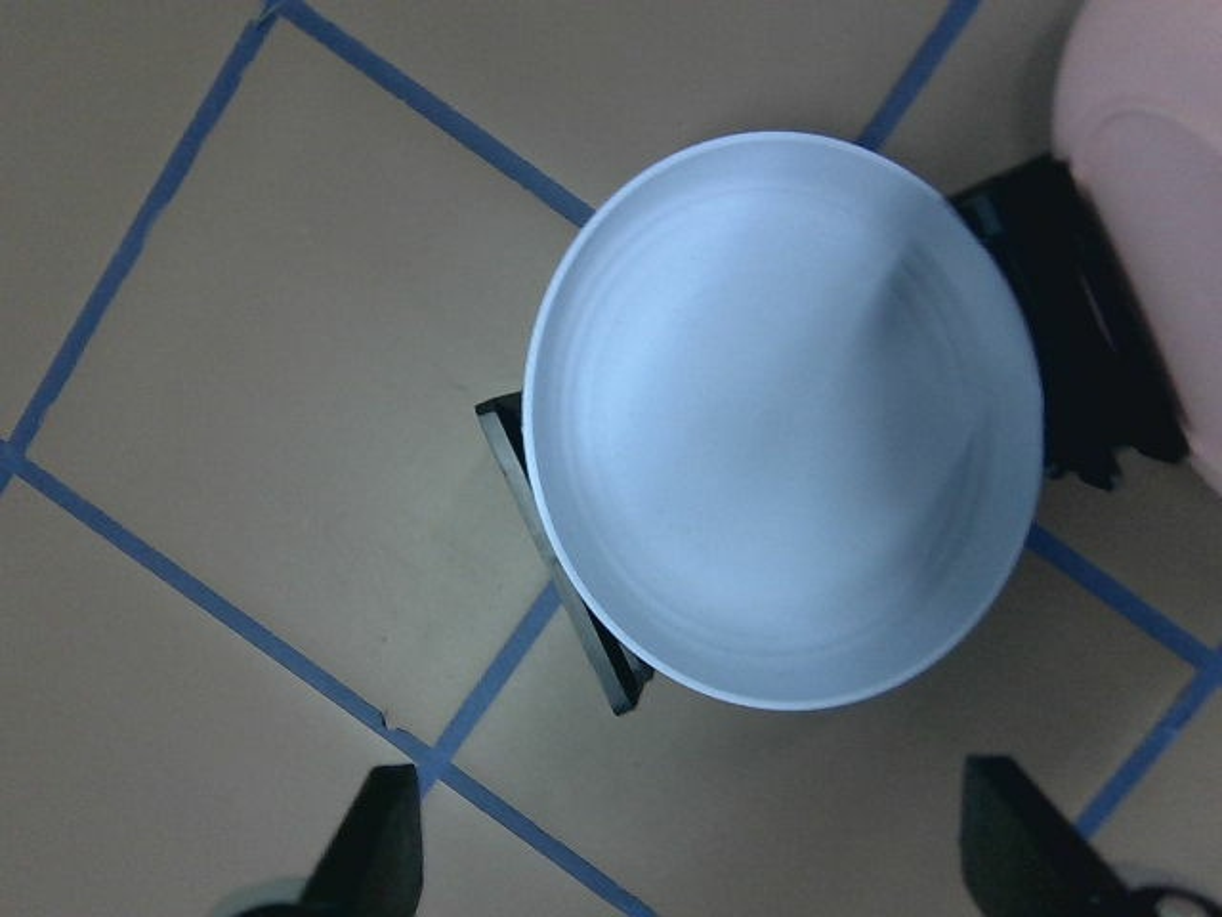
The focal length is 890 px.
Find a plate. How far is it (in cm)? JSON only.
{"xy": [783, 419], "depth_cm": 34.4}
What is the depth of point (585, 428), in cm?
32.5
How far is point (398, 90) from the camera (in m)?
0.36
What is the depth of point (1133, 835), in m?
0.38
